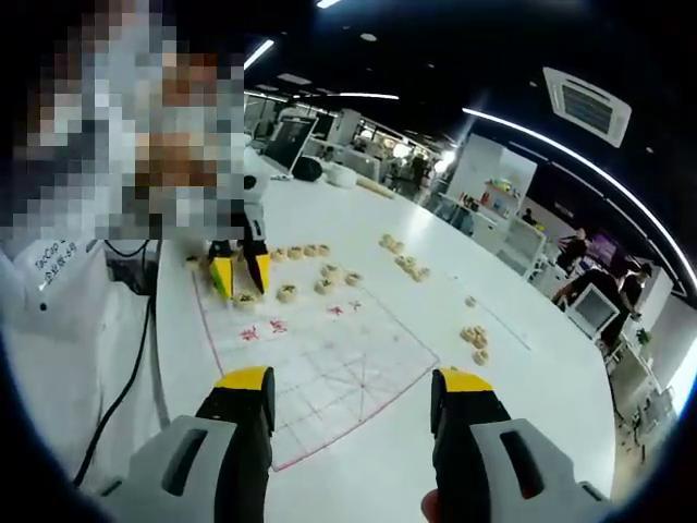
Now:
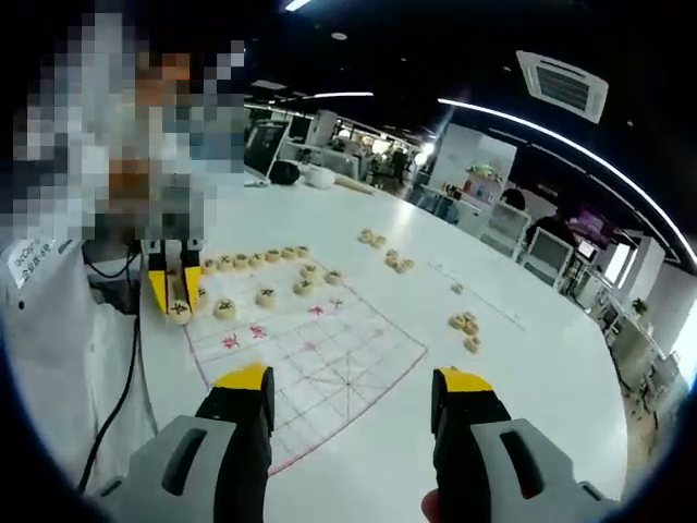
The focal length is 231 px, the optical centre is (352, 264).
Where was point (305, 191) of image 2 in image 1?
[327, 189]
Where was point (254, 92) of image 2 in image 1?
[279, 84]
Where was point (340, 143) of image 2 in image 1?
[361, 143]
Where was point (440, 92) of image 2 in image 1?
[464, 101]
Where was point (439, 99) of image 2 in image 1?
[463, 109]
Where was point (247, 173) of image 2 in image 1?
[270, 166]
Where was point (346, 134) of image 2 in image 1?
[368, 135]
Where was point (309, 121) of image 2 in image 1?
[332, 119]
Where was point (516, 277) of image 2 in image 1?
[527, 295]
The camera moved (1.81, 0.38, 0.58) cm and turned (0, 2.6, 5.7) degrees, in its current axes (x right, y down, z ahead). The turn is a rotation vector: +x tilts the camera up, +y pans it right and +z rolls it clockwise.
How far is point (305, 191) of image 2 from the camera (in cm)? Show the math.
Same point in image 1: (327, 189)
Lens distortion: small
Without the rotation = (327, 189) rotated by (0, -2.6, -5.7) degrees = (309, 192)
Shift in x = 309 - 305 = 4 px, too small to triangulate
Depth by eye ≈ 87.5 cm
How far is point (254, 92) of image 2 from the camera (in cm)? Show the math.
Same point in image 1: (279, 84)
Lens distortion: too large to triangulate
Depth by eye ≈ 404.1 cm
